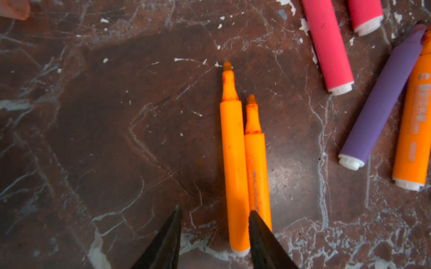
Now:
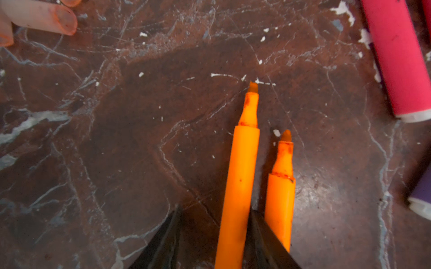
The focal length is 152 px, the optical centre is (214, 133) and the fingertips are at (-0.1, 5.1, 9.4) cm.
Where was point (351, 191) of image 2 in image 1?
[297, 154]
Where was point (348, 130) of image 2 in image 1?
[293, 104]
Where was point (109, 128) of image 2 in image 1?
[77, 114]
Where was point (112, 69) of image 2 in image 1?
[74, 55]
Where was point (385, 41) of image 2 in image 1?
[317, 28]
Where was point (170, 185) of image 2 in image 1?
[142, 164]
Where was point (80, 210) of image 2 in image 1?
[52, 196]
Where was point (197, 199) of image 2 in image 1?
[169, 173]
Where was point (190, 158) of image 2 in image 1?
[159, 137]
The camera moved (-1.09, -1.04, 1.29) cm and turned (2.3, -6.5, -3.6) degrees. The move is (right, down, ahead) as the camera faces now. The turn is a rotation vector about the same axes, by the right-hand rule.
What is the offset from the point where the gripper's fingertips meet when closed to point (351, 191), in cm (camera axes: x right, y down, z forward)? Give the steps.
Same point in image 1: (297, 154)
Lens distortion: small
With the camera's turn undone = (297, 154) rotated by (-2.3, 6.5, 3.6) degrees = (320, 168)
Disparity in x = 320 - 351 = -31 px
Pixels from centre = 320 - 214 = 106 px
Depth = (focal length * move right - pixels from centre * move ahead) / disparity = (152 * (-1.09) - 106 * 1.29) / (-31) = (-165.68 - 136.74) / (-31) = -302.42 / (-31) = 9.8 cm
Right of the camera ≈ 8.9 cm
Down from the camera ≈ 3.5 cm
Offset = (right, down, depth) - fingertips = (8.9, 3.5, 9.8) - (-0.1, 5.1, 9.4) = (9.0, -1.6, 0.4) cm
Between the fingers? no
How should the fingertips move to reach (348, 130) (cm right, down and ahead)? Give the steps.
Same point in image 1: (293, 104)
Lens distortion: small
With the camera's turn undone = (293, 104) rotated by (-2.3, 6.5, 3.6) degrees = (317, 114)
Disparity in x = 317 - 348 = -31 px
Pixels from centre = 317 - 214 = 103 px
Depth = (focal length * move right - pixels from centre * move ahead) / disparity = (152 * (-1.09) - 103 * 1.29) / (-31) = (-165.68 - 132.87) / (-31) = -298.55 / (-31) = 9.6 cm
Right of the camera = (x - centre x) * depth / focal length = (348 - 214) * 9.6 / 152 = 8.5 cm
Down from the camera = (y - centre y) * depth / focal length = (130 - 133) * 9.6 / 152 = -0.2 cm
Offset = (right, down, depth) - fingertips = (8.5, -0.2, 9.6) - (-0.1, 5.1, 9.4) = (8.6, -5.3, 0.2) cm
Between the fingers? no
